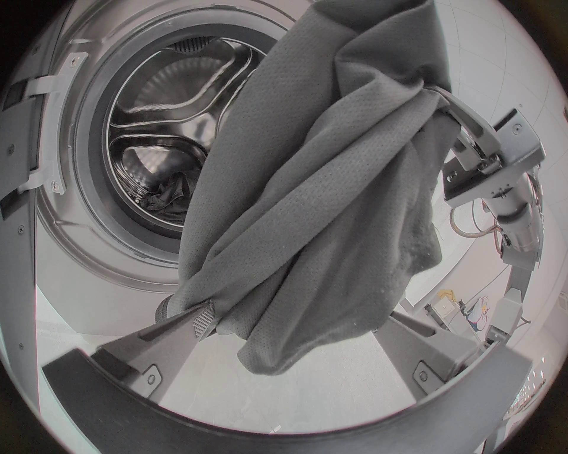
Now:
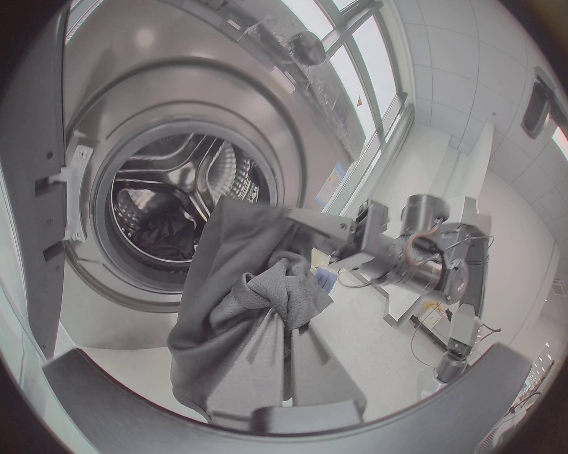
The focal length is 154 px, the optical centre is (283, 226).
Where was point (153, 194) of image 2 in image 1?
[165, 154]
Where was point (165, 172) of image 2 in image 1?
[180, 123]
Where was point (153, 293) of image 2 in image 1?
[161, 269]
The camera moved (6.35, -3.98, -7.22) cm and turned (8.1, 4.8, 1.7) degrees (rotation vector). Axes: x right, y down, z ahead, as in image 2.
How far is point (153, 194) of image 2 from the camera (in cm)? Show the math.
Match in image 1: (165, 154)
Lens distortion: too large to triangulate
Estimated depth ≈ 37.2 cm
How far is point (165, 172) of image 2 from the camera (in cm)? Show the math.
Match in image 1: (180, 123)
Lens distortion: too large to triangulate
Estimated depth ≈ 36.1 cm
